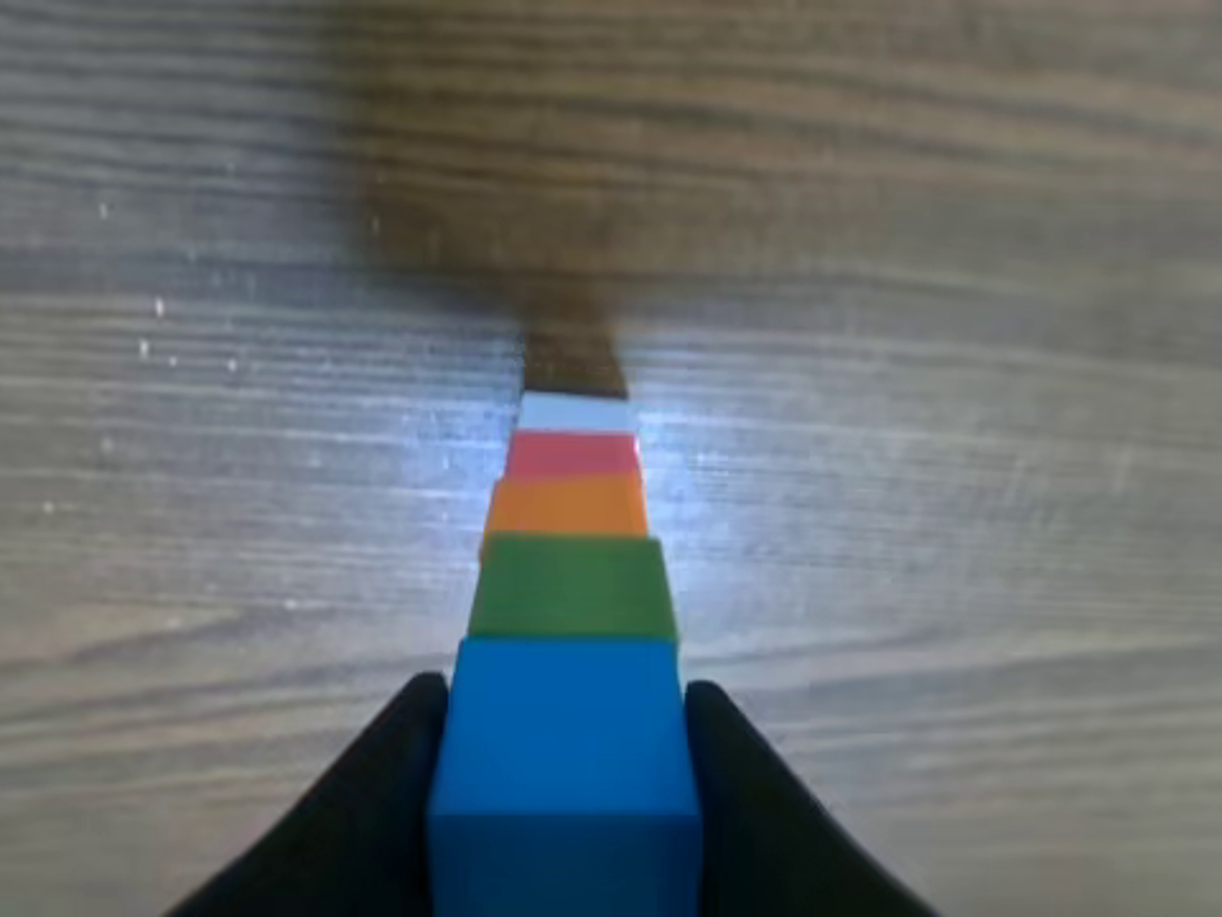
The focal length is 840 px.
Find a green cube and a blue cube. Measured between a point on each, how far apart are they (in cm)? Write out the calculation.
Green cube: at (568, 587), depth ≈ 11.0 cm
Blue cube: at (561, 798), depth ≈ 7.6 cm
Difference across the image ≈ 1.4 cm
Depth difference = 11.0 - 7.6 = 3.4 cm
Straight-line distance = √(difference across the image² + depth difference²) = √(1.4² + 3.4²) = 3.7 cm
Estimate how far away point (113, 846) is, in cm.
25.3
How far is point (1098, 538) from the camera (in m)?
0.21
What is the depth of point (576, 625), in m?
0.10
